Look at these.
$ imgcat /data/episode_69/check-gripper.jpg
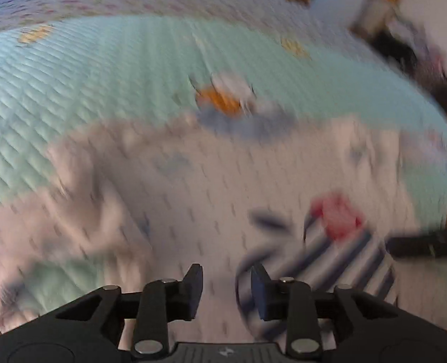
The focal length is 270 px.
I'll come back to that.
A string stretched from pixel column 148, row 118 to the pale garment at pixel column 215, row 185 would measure 11.0 centimetres.
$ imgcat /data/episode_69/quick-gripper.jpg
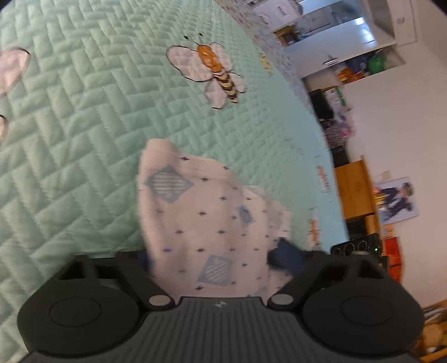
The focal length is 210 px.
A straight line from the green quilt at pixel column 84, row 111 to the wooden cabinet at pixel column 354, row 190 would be 162.7 centimetres long.
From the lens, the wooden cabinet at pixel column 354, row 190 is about 131.2 centimetres away.
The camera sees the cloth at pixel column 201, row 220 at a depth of 15.4 centimetres.
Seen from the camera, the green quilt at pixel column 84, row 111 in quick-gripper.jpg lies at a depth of 11.7 centimetres.
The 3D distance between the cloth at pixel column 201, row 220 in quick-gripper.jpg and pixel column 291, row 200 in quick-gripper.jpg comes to 25.2 centimetres.
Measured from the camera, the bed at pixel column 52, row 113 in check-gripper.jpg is 24.5 centimetres away.
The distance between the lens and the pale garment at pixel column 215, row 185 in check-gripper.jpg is 22.9 centimetres.
